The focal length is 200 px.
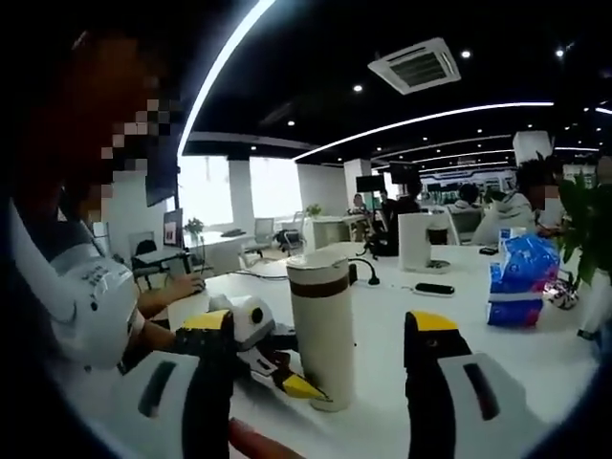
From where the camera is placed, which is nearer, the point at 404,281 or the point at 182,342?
the point at 182,342

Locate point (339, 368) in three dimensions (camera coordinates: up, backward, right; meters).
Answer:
(-0.153, -0.175, 0.025)

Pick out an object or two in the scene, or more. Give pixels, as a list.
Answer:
- blue pack (521, 277)
- plant (583, 220)

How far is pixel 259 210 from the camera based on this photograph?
517.3 centimetres

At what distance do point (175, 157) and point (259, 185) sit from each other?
4473 mm

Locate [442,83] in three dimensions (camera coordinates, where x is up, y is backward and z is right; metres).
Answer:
(1.975, -1.885, 1.752)

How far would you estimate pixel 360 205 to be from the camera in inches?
182.98

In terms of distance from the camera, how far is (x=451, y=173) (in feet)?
16.244

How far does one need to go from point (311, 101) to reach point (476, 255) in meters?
3.508

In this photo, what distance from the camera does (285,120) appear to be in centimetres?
376.0

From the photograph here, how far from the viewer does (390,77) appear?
78.73 inches

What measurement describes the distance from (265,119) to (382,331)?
13.689 ft

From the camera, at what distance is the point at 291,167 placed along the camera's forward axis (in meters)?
5.973

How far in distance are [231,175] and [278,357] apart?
5.119 m

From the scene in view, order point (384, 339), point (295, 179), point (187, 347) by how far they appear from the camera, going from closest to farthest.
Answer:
1. point (187, 347)
2. point (384, 339)
3. point (295, 179)

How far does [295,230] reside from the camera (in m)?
3.368

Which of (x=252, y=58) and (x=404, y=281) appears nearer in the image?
(x=404, y=281)

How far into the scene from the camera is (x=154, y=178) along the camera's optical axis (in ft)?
3.224
